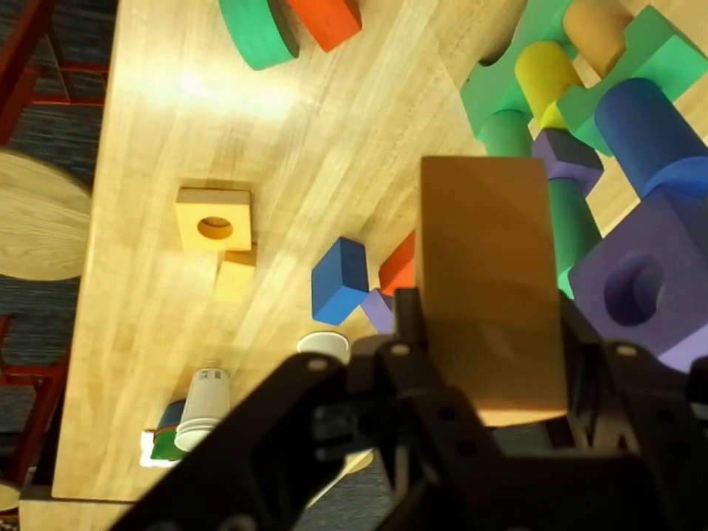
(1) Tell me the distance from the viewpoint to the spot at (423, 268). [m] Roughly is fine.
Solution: About 0.15 metres
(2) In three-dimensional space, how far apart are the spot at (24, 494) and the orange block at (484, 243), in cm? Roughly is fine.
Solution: About 144 centimetres
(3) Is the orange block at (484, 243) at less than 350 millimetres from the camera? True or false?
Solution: True
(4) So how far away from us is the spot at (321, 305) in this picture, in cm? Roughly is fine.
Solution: About 64 centimetres
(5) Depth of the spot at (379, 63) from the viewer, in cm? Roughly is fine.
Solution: About 49 centimetres
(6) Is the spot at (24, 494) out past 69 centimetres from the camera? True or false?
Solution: True
